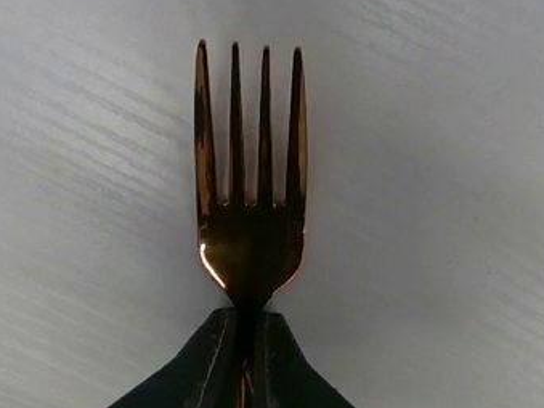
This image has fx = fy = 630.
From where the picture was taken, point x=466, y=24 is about 12.0 centimetres away.
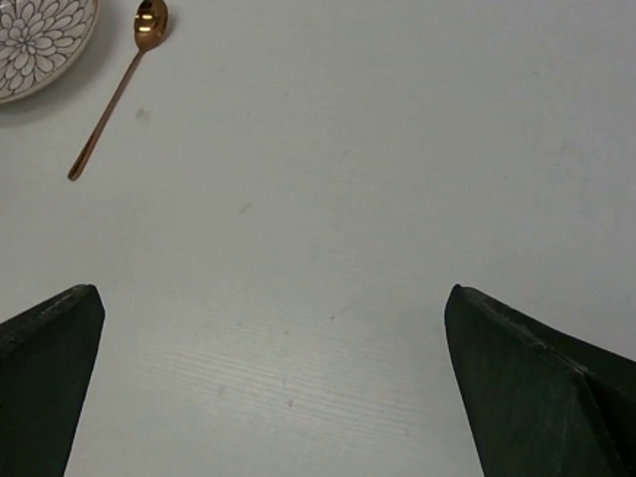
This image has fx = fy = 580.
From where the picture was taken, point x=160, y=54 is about 56.0 centimetres away.
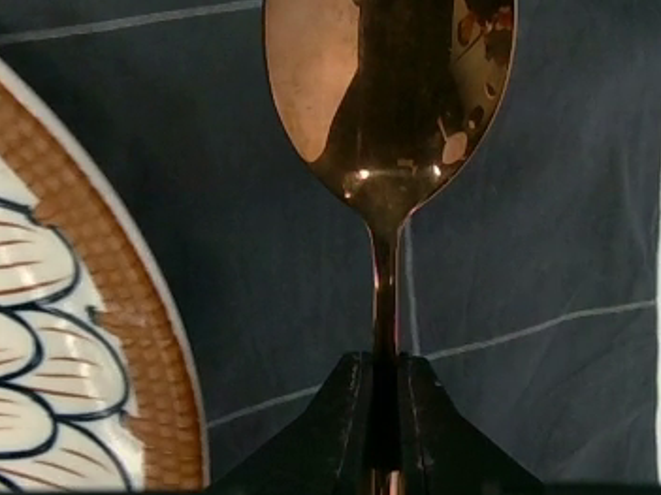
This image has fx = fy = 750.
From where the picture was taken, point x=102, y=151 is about 14.6 centimetres away.
